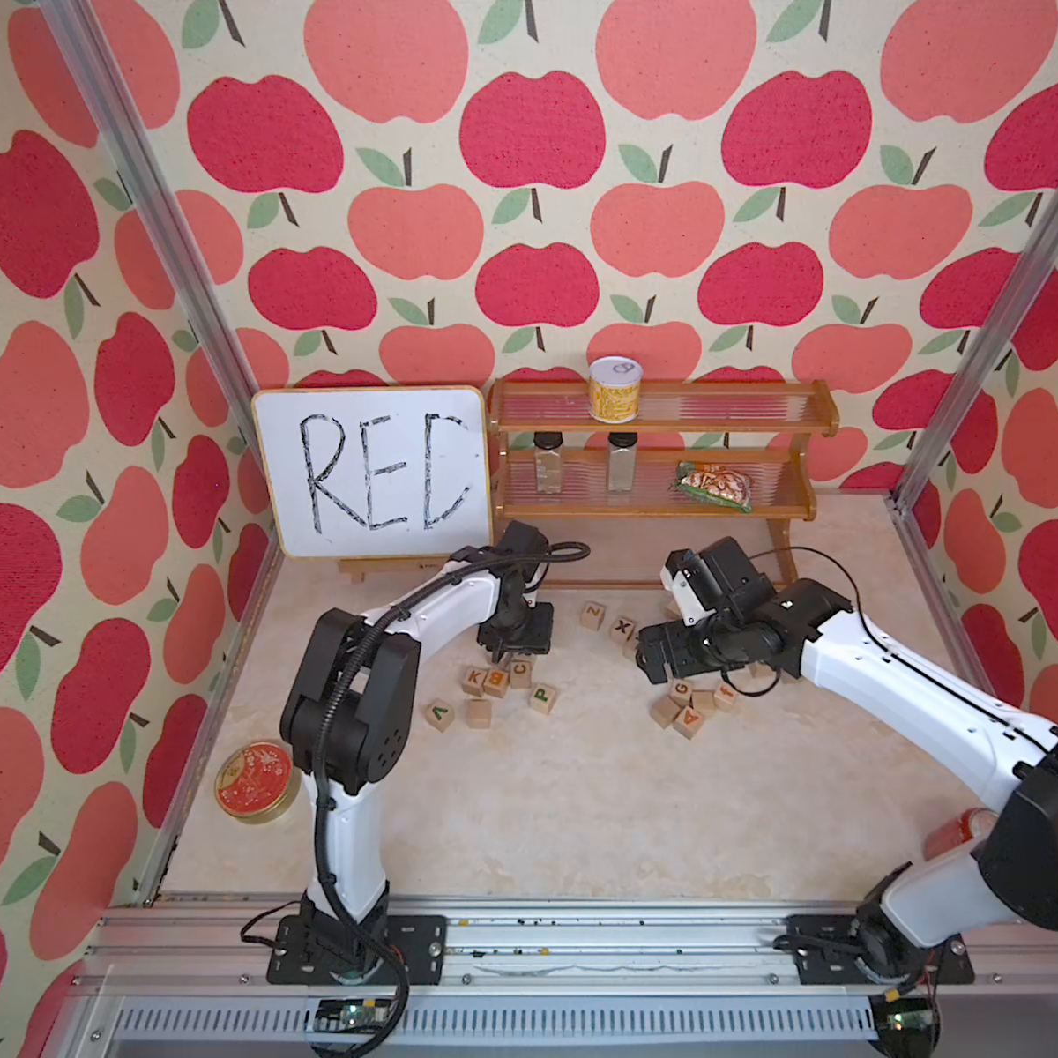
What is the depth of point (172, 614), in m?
0.907
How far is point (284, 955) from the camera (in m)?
0.744
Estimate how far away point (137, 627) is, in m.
0.836
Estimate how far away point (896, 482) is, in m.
1.246
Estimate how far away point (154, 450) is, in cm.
86.6
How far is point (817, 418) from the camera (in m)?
0.953
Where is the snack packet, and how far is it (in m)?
(733, 486), 0.954 m
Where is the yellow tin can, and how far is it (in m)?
(615, 385), 0.877 m
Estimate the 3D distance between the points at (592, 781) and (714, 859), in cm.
18.3
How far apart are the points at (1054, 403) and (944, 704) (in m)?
0.644
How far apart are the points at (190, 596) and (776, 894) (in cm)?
89.5
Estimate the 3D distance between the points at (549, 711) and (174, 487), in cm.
62.2
